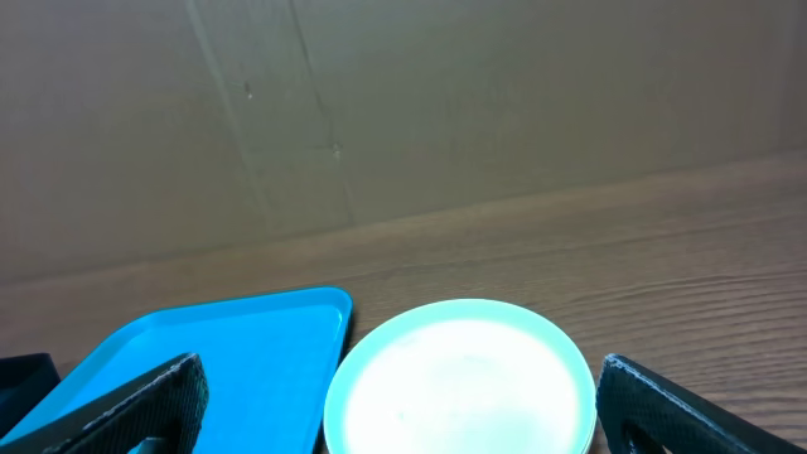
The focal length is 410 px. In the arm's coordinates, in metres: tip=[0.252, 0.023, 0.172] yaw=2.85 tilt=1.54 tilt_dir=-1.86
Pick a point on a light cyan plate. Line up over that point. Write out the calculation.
Light cyan plate: pixel (494, 396)
Going straight down, the gripper lands: below the image
Error right in the image ≈ 0.029 m
Error up in the image ≈ 0.142 m
Image right, in the arm's axes = (cos(yaw), sin(yaw)) = (cos(2.85), sin(2.85)) = (-0.958, 0.287)
Image up, in the arm's axes = (-sin(yaw), cos(yaw)) = (-0.287, -0.958)
Move = error right × image right + error up × image up = 0.029 × (-0.958, 0.287) + 0.142 × (-0.287, -0.958) = (-0.069, -0.128) m
Goal = tip + move = (0.252, 0.023) + (-0.069, -0.128) = (0.183, -0.105) m
Length of the move = √((-0.069)² + (-0.128)²) = 0.145 m
Already lined up (within 0.02 m)? 0.145 ≥ 0.02, so no
